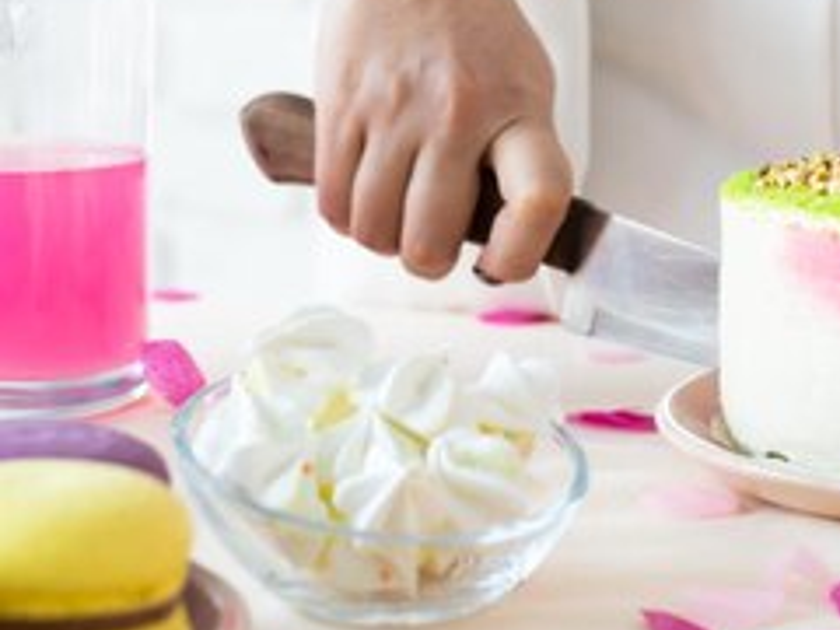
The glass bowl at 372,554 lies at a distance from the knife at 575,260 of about 1.1 feet.
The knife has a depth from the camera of 4.9 feet.
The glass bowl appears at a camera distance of 3.8 feet.
